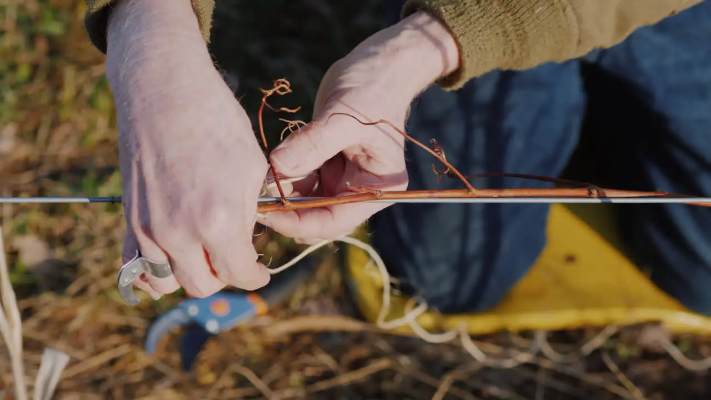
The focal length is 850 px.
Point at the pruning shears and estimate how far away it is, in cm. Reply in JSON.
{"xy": [223, 311], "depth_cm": 87.9}
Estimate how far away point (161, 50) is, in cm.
52.6
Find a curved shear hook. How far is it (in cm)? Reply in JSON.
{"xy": [136, 273], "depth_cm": 52.8}
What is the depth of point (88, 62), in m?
1.078
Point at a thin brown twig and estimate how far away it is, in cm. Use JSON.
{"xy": [420, 145], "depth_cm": 52.5}
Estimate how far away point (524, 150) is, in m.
0.876
